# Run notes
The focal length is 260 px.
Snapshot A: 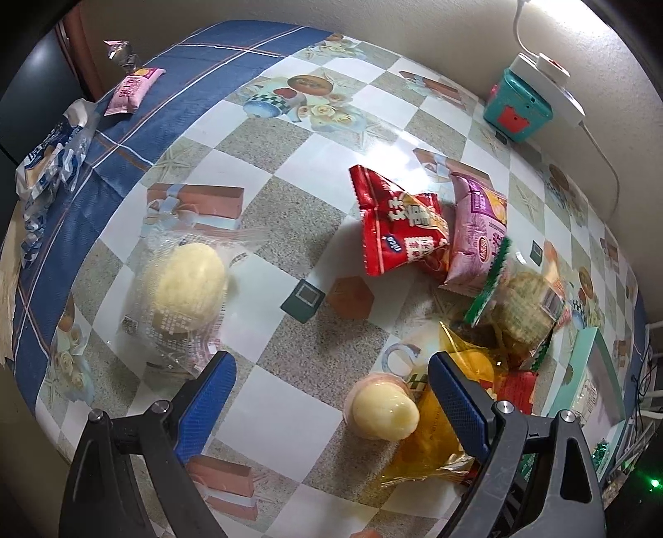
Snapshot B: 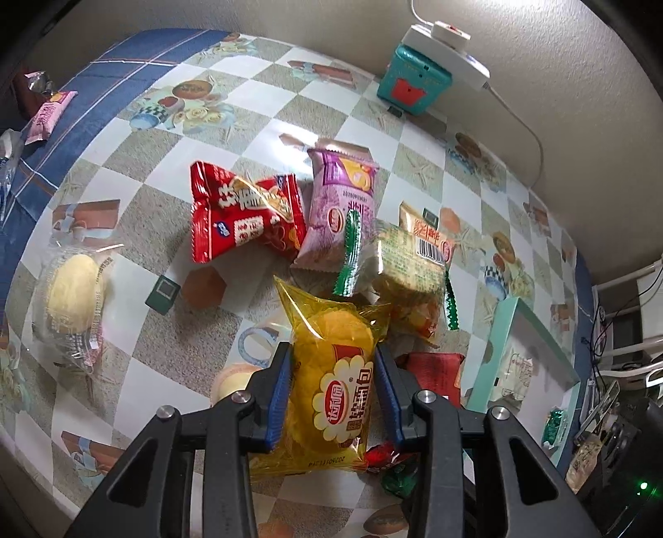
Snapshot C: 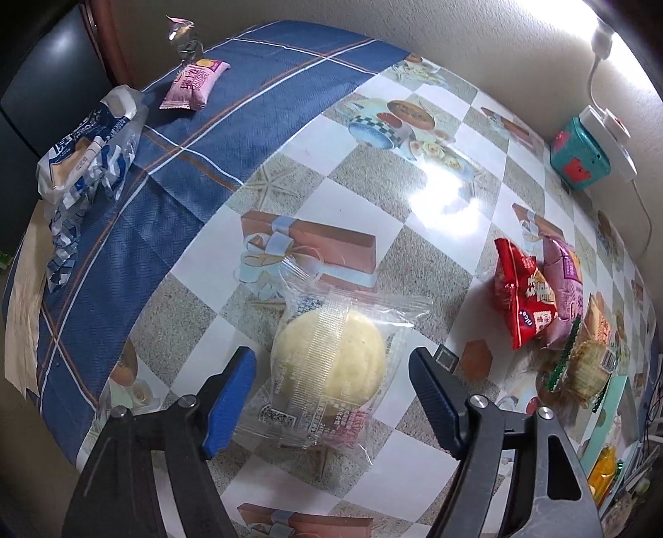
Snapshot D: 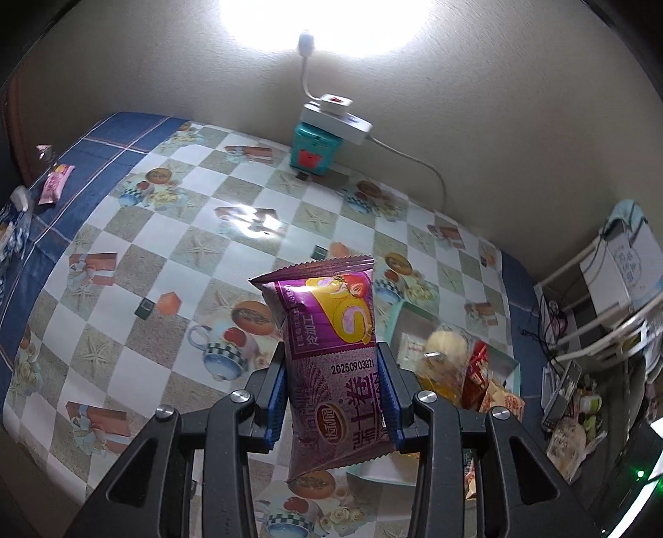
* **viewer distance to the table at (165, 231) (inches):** 11.2
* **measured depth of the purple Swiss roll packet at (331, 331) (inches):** 3.9
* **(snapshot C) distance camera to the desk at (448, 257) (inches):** 6.6
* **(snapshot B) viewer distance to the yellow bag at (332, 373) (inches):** 4.0
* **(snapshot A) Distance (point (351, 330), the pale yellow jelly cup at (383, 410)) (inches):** 2.2
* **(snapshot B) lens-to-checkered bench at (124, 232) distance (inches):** 5.7
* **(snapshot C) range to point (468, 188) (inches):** 7.4
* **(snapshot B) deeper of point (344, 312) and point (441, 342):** point (441, 342)
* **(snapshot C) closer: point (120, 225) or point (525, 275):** point (525, 275)
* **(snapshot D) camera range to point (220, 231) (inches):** 12.4
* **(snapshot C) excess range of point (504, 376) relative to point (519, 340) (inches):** 1.1
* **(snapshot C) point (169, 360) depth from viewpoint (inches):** 5.2
